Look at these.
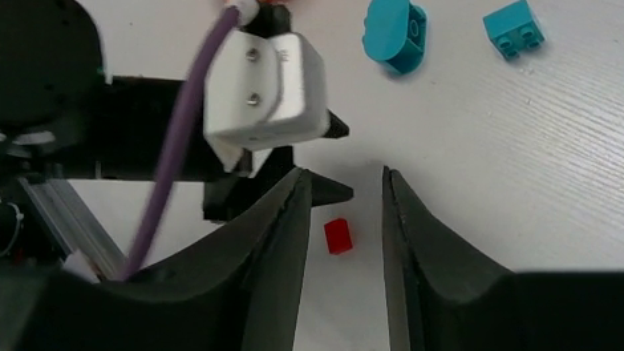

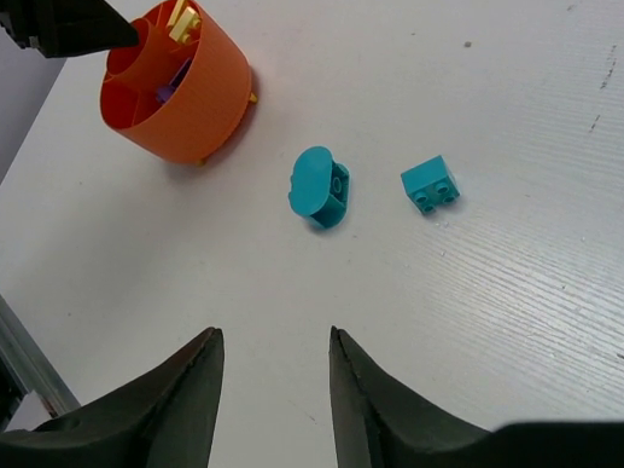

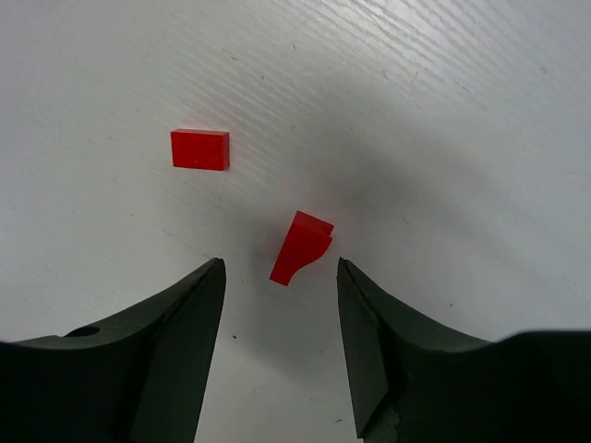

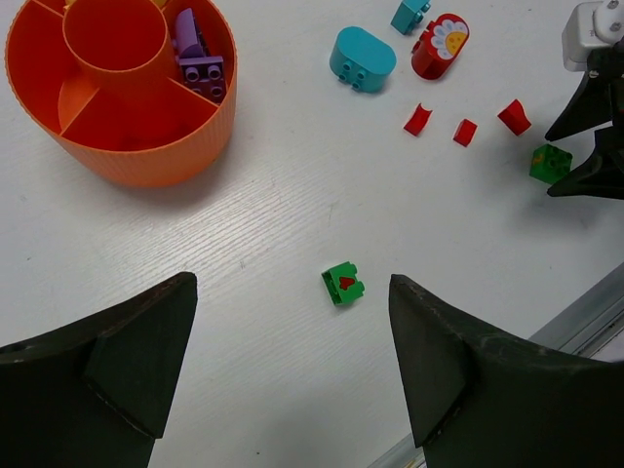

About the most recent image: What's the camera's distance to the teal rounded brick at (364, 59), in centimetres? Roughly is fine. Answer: Seen from the camera, the teal rounded brick at (364, 59) lies at a depth of 37 cm.
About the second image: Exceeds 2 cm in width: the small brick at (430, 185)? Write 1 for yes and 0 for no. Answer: 1
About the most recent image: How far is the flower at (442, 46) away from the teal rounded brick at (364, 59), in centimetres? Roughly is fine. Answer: Going straight from the flower at (442, 46) to the teal rounded brick at (364, 59) covers 9 cm.
